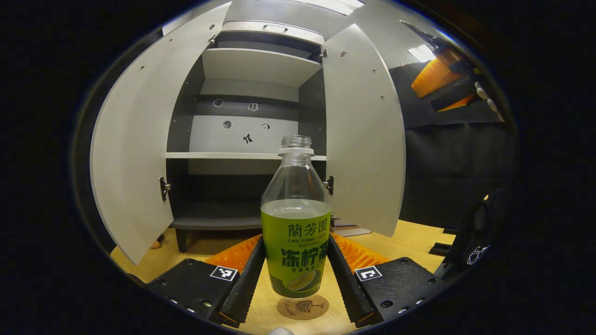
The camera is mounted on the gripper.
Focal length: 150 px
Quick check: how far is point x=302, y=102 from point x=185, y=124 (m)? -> 0.499 meters
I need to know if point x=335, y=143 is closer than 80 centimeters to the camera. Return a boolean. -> true
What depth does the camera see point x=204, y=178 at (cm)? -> 48.4 centimeters
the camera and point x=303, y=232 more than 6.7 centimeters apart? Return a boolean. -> true
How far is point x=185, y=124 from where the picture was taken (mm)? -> 376 millimeters
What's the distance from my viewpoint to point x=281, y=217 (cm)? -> 9.8 centimeters
